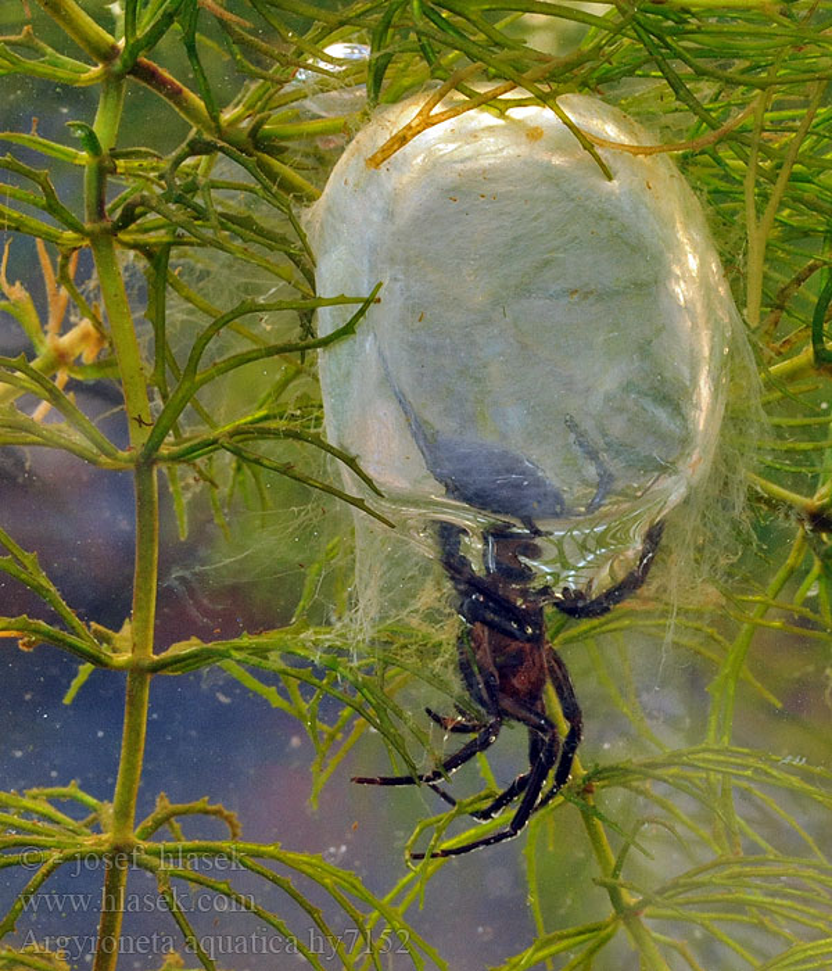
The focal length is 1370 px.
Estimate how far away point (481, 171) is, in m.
0.057
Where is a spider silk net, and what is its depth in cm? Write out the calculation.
Position in the image: (524, 344)
Endpoints: (483, 111), (570, 586)
Size in pixels = √((570 - 483)² + (586 - 111)²) = 483 px
Physical size ≈ 2.0 cm
Distance = focal length · physical size / size in pixels = 1370 · 2.0 / 483 = 5.7 cm
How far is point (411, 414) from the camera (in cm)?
5.9
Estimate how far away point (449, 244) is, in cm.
5.7
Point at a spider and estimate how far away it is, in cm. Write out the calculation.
Position in the image: (510, 620)
Endpoints: (506, 450), (510, 837)
Size in pixels = √((510 - 506)² + (837 - 450)²) = 387 px
Physical size ≈ 1.9 cm
Distance = focal length · physical size / size in pixels = 1370 · 1.9 / 387 = 6.7 cm
